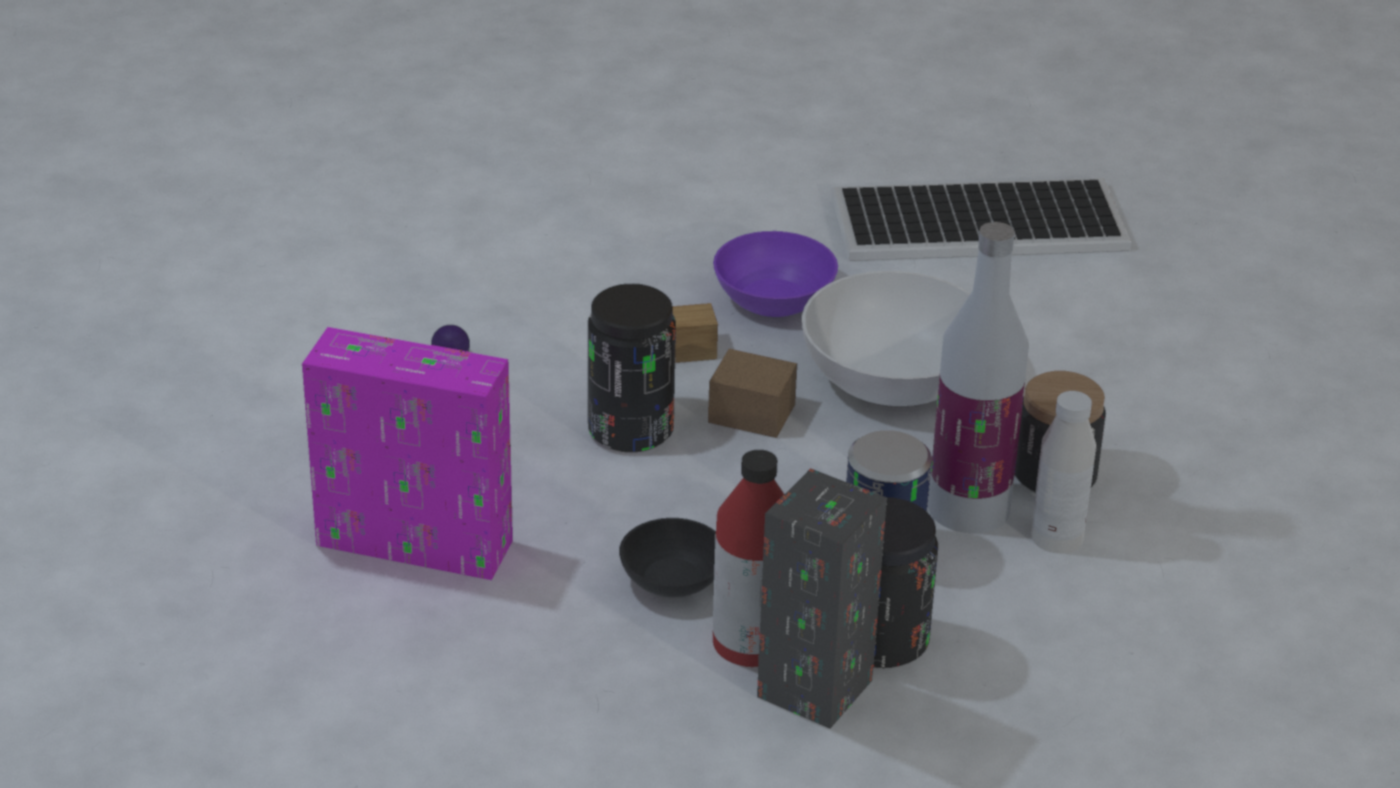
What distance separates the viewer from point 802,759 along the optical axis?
7.215 feet

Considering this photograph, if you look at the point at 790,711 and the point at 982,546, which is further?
the point at 982,546

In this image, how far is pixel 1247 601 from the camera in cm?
237.5

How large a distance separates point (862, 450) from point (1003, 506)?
165 mm

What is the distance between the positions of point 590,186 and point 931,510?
658 mm

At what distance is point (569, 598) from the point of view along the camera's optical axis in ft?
7.737

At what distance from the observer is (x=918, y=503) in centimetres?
235.8

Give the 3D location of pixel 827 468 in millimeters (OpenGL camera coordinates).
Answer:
(120, -70, -2520)

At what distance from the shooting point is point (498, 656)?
90.31 inches

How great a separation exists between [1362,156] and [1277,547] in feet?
2.413

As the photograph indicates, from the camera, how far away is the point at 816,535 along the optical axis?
6.969 ft

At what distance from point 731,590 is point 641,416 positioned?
303mm

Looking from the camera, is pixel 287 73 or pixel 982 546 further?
pixel 287 73

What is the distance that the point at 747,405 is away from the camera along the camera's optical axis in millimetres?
2545

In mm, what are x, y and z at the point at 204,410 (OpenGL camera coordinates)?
(-475, -16, -2573)

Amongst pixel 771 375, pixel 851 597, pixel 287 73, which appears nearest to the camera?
pixel 851 597

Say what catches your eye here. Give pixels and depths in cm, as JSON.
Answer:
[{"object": "bottle", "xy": [1064, 476], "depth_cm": 237.3}, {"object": "box", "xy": [752, 393], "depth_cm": 253.5}]

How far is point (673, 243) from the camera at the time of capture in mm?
2832
